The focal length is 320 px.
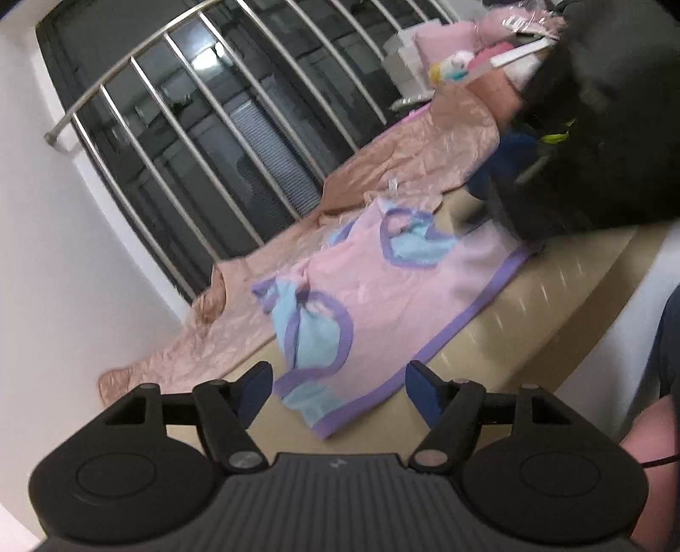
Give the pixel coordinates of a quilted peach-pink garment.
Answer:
(238, 327)

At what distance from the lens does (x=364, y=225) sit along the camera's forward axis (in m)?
0.430

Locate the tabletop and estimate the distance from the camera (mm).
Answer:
[565, 293], 148 mm

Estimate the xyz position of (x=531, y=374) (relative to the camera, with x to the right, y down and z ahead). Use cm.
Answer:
(9.8, 4.4, 13.7)

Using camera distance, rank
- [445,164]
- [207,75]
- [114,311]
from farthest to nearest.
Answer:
[207,75] > [114,311] > [445,164]

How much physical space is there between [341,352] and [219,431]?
0.590 ft

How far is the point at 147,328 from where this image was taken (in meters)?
0.778

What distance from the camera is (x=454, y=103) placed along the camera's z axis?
0.460 meters

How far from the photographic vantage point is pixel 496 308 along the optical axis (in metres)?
0.181

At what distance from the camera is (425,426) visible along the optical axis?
14.4 centimetres

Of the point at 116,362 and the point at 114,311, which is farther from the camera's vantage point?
the point at 114,311

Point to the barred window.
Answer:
[238, 140]

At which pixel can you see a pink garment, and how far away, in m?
[395, 289], 0.276 m

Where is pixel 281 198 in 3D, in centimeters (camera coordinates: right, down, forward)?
(-16.9, -26.4, 88.0)

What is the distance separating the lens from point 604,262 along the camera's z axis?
140mm

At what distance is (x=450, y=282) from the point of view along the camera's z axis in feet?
0.750

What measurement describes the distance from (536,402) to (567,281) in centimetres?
11.7

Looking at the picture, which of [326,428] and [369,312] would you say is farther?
[369,312]

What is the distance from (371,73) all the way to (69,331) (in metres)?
1.085

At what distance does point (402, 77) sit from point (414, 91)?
0.059 meters

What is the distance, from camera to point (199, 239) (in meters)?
0.858
